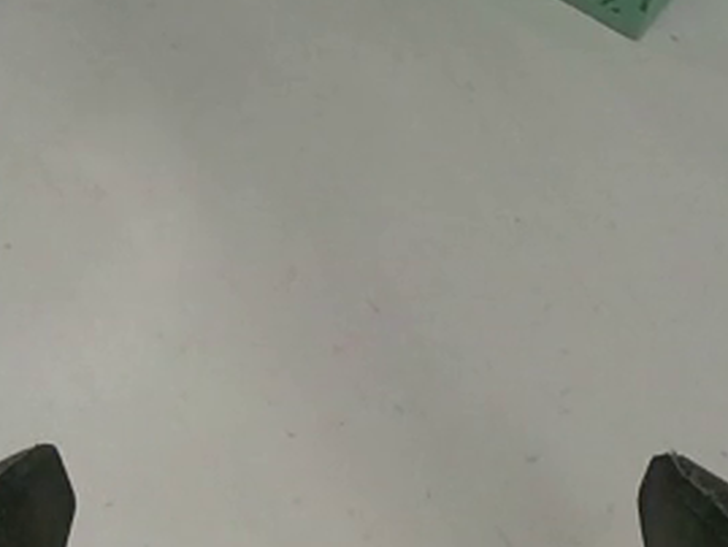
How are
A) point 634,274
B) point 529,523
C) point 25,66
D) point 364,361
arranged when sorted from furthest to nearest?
point 25,66 → point 634,274 → point 364,361 → point 529,523

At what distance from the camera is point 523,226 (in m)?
0.41

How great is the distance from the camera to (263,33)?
44.6 centimetres

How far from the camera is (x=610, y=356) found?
37.9 centimetres

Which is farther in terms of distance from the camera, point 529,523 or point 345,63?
point 345,63

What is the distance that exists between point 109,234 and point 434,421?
0.14 meters

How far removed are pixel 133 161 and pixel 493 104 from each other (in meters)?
0.14

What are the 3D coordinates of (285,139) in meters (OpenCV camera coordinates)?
(-0.030, -0.051, 0.418)

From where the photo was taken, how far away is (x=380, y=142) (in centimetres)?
42.1

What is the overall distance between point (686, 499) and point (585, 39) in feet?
1.18

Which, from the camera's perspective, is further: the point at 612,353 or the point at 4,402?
the point at 612,353

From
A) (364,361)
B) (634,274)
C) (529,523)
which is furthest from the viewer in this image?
(634,274)

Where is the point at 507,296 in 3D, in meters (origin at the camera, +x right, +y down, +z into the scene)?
(0.053, 0.009, 0.389)

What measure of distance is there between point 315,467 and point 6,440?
10.0cm

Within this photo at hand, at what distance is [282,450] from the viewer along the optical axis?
349mm

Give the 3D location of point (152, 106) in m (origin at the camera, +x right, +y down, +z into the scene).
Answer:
(-0.081, -0.064, 0.421)

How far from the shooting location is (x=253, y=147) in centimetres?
41.4

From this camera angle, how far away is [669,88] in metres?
0.45

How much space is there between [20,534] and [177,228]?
26.4 centimetres

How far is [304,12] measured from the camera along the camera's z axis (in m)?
0.45

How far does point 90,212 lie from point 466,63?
0.17 meters

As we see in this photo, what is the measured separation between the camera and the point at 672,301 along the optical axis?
39.3 cm
